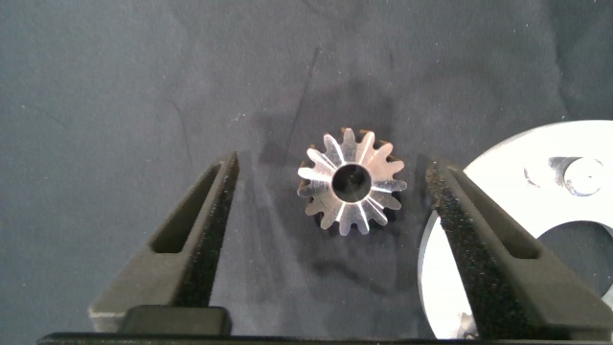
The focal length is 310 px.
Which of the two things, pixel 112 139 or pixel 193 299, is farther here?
pixel 112 139

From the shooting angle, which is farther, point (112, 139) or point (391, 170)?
point (112, 139)

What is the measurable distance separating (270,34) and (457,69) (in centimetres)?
8.3

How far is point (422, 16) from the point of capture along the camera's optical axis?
133 mm

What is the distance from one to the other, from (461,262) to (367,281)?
65mm

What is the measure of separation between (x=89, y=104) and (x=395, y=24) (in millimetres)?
144

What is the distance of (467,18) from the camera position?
132 millimetres

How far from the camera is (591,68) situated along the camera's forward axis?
0.13 metres

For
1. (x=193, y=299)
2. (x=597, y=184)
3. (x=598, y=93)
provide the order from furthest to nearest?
(x=598, y=93) → (x=597, y=184) → (x=193, y=299)

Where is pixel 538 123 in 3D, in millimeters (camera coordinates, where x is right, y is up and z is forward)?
(104, 22, 137)

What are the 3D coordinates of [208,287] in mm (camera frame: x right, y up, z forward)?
(-27, -32, 85)

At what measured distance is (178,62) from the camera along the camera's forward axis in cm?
14.0

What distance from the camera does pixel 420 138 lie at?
0.14m

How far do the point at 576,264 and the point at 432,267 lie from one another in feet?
0.23

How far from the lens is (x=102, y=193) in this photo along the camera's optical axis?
151 mm

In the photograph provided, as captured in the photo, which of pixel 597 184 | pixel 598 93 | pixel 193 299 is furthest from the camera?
pixel 598 93

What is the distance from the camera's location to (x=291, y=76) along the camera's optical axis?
13.8 cm

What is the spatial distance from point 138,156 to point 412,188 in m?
0.13

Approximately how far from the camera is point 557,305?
0.06m

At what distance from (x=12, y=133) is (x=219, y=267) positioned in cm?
11.9

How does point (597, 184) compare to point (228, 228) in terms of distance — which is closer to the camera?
point (597, 184)

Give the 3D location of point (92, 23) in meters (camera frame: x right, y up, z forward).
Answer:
(-0.097, 0.068, 0.139)

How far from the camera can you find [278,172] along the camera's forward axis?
0.477ft
